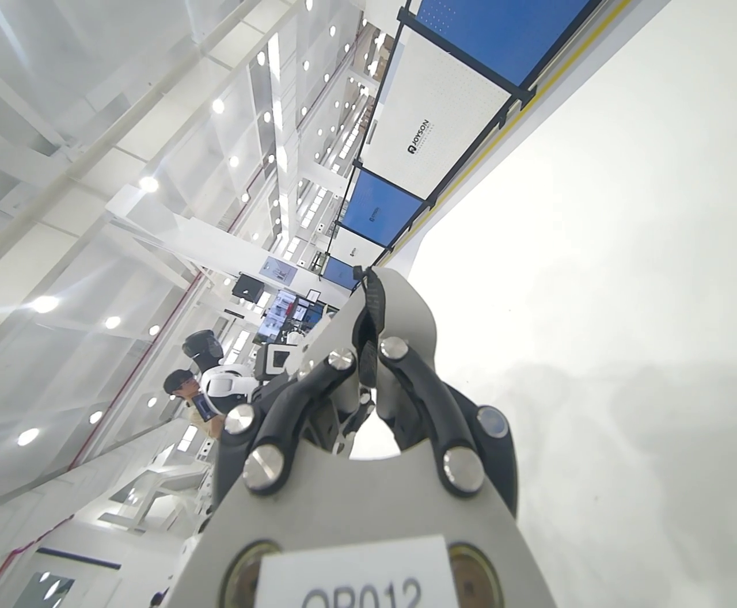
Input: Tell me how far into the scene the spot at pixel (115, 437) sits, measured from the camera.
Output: Approx. 591.6 centimeters.
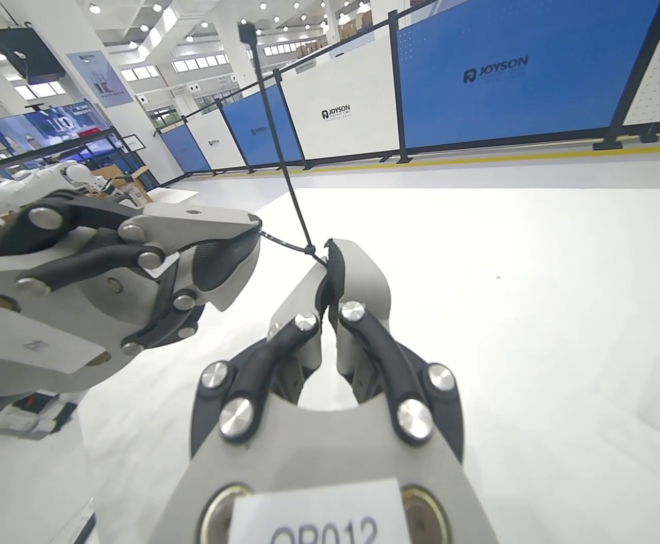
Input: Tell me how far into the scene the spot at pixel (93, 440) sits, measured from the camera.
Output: Approx. 22.3 centimeters.
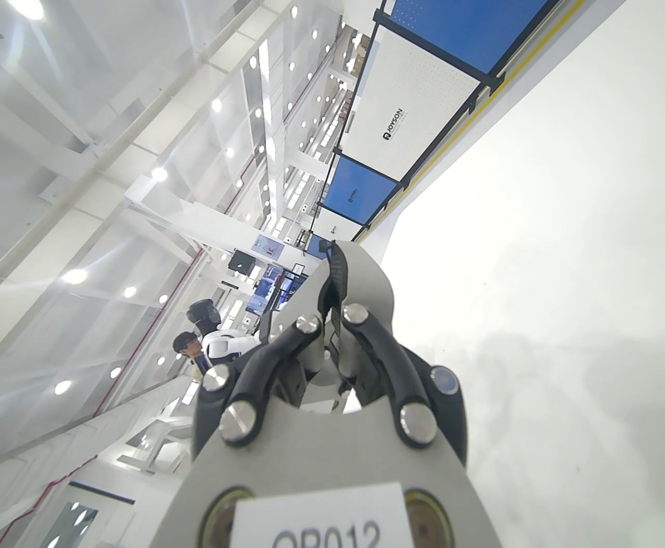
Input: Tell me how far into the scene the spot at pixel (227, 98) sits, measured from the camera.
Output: Approx. 539.7 centimeters.
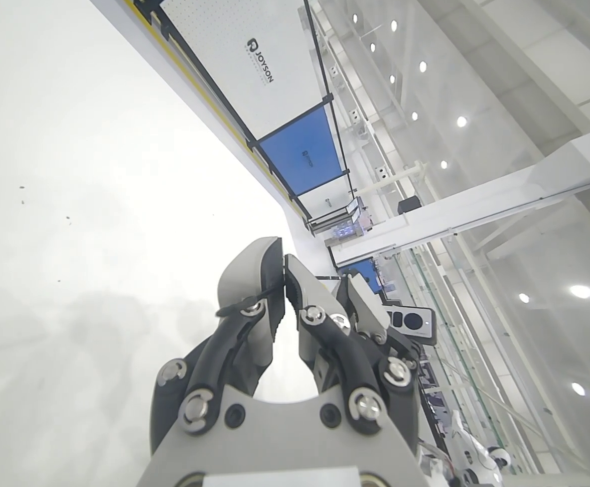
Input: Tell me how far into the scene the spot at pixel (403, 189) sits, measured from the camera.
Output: Approx. 536.9 centimeters.
